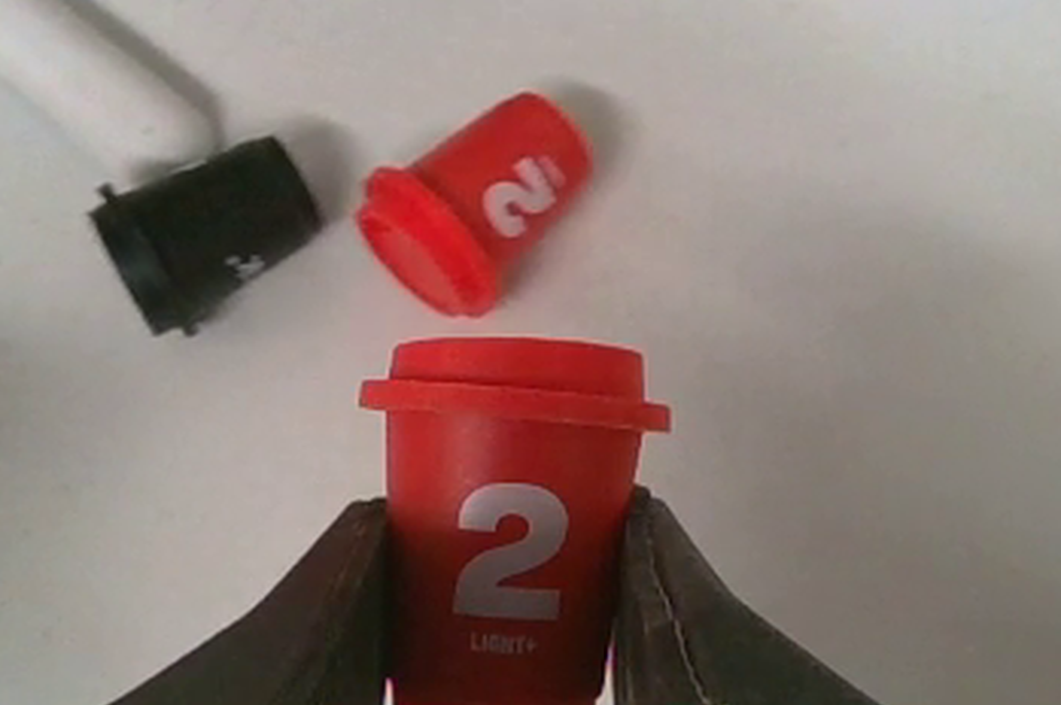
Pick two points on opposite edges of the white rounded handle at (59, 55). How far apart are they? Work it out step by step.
Real size ~ 2.5 cm
Endpoints: (26, 96), (90, 19)
Size in pixels = sqrt((90 - 26)**2 + (96 - 19)**2) = 100 px
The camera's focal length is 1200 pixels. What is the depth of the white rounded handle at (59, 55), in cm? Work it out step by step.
Distance = focal length * real size / size in pixels = 1200 * 2.5 / 100 = 30.0 cm
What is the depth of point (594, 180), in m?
0.260
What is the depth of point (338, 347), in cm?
25.8
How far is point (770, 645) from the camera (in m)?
0.097
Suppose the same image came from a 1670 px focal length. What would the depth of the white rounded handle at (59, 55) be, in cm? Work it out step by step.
Distance = focal length * real size / size in pixels = 1670 * 2.5 / 100 = 41.8 cm
